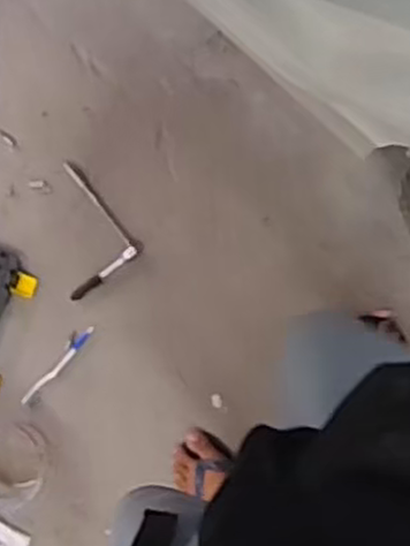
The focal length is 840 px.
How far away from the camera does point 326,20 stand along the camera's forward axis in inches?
42.05

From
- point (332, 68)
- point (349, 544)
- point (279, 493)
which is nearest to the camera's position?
point (349, 544)

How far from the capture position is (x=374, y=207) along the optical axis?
4.807 ft

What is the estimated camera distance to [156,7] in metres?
1.508

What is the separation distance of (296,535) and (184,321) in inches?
40.36

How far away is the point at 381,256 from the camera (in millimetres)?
1479

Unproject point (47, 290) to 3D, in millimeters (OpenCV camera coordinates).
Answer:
(-277, 32, 1483)

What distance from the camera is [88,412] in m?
1.489

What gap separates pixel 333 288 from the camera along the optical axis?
1507 mm

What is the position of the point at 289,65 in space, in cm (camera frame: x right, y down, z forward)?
(11.2, -27.4, 116.0)

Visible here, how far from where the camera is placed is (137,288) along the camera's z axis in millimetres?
1492

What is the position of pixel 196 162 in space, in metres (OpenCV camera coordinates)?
(-0.015, -0.189, 1.493)

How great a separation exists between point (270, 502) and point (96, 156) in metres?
1.073

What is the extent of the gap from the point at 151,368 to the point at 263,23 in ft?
2.031

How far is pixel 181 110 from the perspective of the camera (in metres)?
1.496

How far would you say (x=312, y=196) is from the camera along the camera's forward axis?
1.493 m

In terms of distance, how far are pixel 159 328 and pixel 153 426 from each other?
0.578 feet

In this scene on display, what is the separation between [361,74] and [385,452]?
0.649 meters

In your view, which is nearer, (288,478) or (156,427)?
(288,478)

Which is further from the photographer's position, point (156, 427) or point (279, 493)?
point (156, 427)

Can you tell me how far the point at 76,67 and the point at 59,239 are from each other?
302mm

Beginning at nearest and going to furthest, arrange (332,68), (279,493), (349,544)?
(349,544), (279,493), (332,68)

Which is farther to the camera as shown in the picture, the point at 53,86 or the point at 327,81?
the point at 53,86
